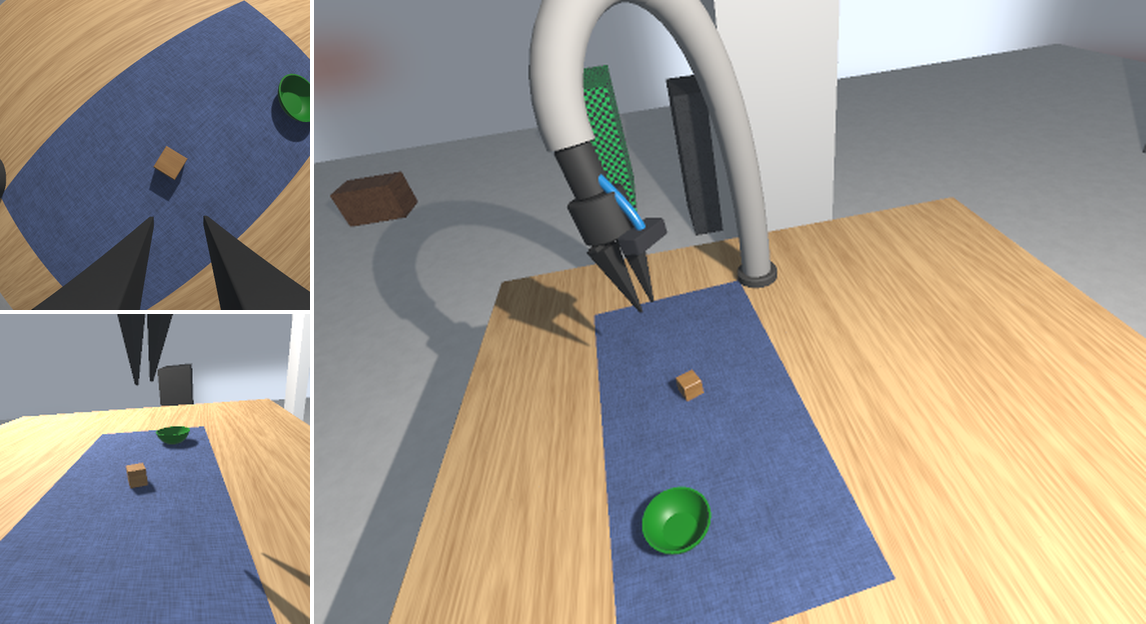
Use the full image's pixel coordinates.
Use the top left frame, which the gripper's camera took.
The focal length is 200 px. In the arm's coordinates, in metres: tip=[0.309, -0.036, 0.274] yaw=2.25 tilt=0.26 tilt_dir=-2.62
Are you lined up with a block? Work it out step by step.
Block: pixel (170, 163)
Where the gripper would land: (173, 195)
Offset right in the picture ≈ -0.004 m
Offset up in the picture ≈ 0.044 m
Picture right, in the arm's axes = (cos(yaw), sin(yaw)) = (cos(2.25), sin(2.25)) = (-0.628, 0.778)
Picture up, in the arm's axes = (-sin(yaw), cos(yaw)) = (-0.778, -0.628)
Move = offset right × picture right + offset up × picture up = -0.004 × (-0.628, 0.778) + 0.044 × (-0.778, -0.628) = (-0.032, -0.031) m
Target = tip + move = (0.309, -0.036) + (-0.032, -0.031) = (0.277, -0.067) m
Length of the move = √((-0.032)² + (-0.031)²) = 0.045 m
Lined up (within 0.02 m)? 0.045 ≥ 0.02, so no
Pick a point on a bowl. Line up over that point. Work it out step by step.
Bowl: pixel (298, 98)
Where the gripper would land: (173, 195)
Offset right in the picture ≈ 0.233 m
Offset up in the picture ≈ 0.161 m
Picture right, in the arm's axes = (cos(yaw), sin(yaw)) = (cos(2.25), sin(2.25)) = (-0.628, 0.778)
Picture up, in the arm's axes = (-sin(yaw), cos(yaw)) = (-0.778, -0.628)
Move = offset right × picture right + offset up × picture up = 0.233 × (-0.628, 0.778) + 0.161 × (-0.778, -0.628) = (-0.272, 0.080) m
Target = tip + move = (0.309, -0.036) + (-0.272, 0.080) = (0.037, 0.044) m
Length of the move = √((-0.272)² + 0.080²) = 0.284 m
Lined up already (within 0.02 m)? 0.284 ≥ 0.02, so no
